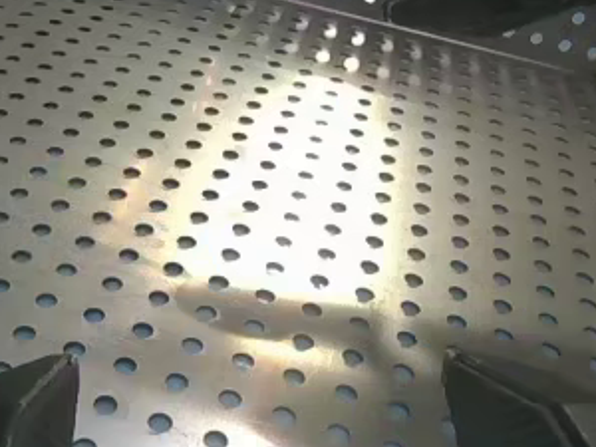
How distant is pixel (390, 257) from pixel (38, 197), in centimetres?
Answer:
Looks like 12.4 cm.
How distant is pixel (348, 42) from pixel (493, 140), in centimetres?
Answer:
Looks like 9.8 cm.
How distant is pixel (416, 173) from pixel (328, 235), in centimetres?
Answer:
Looks like 6.4 cm.
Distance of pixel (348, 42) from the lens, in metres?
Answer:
That's 0.421 m.
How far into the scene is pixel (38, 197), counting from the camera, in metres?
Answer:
It's 0.262 m away.
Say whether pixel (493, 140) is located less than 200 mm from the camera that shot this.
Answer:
No
